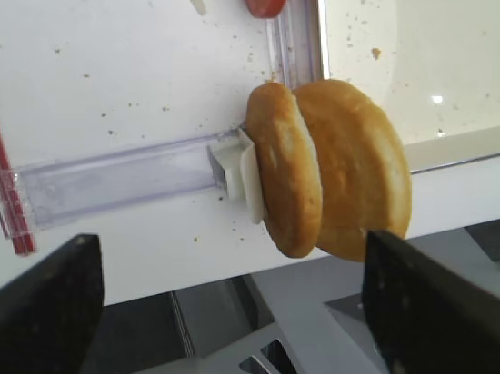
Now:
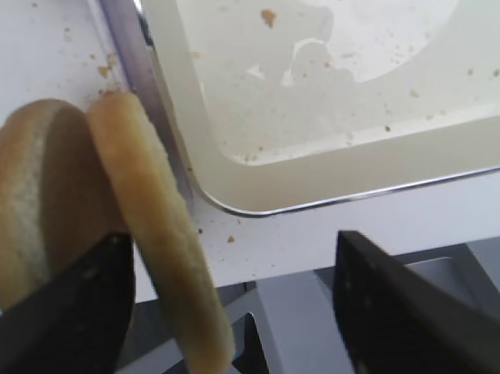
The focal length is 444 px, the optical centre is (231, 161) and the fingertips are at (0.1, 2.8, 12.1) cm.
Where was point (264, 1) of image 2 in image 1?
[374, 43]
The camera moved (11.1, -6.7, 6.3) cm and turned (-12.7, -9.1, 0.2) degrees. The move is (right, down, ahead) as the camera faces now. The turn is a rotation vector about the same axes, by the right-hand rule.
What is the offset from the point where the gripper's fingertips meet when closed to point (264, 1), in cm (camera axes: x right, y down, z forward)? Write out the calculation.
Match in image 1: (374, 43)
Lens distortion: small
With the camera's turn undone = (374, 43) rotated by (12.7, 9.1, -0.2) degrees = (475, -85)
Parallax in x = 475 - 264 = 211 px
Pixels from centre = 475 - 231 = 244 px
Depth = (focal length * move right - pixels from centre * move ahead) / parallax = (444 * 11.1 - 244 * 6.3) / 211 = (4928.4 - 1537.2) / 211 = 3391.2 / 211 = 16.1 cm
Right of the camera = (x - centre x) * depth / focal length = (264 - 231) * 16.1 / 444 = 1.2 cm
Down from the camera = (y - centre y) * depth / focal length = (1 - 161) * 16.1 / 444 = -5.8 cm
Offset = (right, down, depth) - fingertips = (1.2, -5.8, 16.1) - (0.1, 2.8, 12.1) = (1.1, -8.6, 4.0) cm
Between the fingers? no
